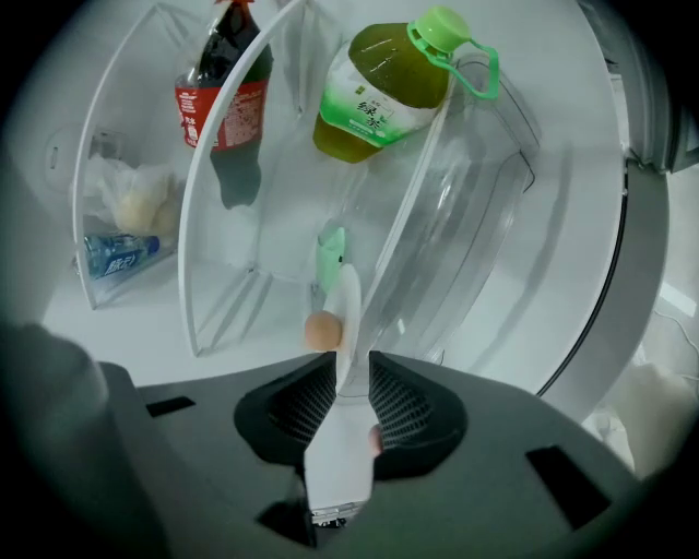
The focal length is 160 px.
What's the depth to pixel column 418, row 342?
Around 18.5 centimetres
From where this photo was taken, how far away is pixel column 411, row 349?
Around 18.7 centimetres
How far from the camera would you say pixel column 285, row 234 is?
Around 38.1 centimetres
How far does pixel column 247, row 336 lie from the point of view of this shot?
Around 21.1 centimetres
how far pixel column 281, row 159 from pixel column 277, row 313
Around 33.6 centimetres
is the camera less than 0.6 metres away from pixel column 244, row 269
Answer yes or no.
Yes
